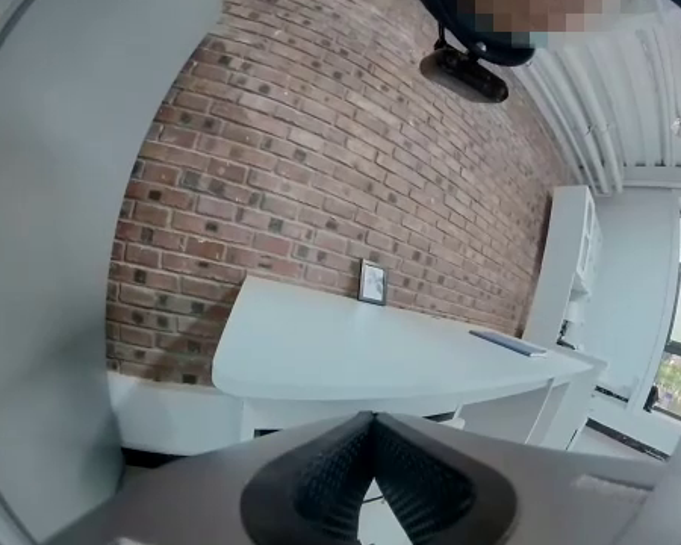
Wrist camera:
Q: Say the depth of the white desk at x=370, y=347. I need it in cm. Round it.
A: 27
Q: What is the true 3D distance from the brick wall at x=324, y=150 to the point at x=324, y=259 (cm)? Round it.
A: 35
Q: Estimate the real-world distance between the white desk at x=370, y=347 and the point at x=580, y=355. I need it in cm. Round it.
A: 155
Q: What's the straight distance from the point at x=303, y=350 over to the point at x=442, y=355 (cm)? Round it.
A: 22
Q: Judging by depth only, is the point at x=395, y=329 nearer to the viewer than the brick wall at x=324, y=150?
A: yes
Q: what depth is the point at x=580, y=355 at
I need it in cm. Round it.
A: 86
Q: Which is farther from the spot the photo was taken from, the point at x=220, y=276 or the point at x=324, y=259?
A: point at x=324, y=259
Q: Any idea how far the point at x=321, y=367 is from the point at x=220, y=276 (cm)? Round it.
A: 58
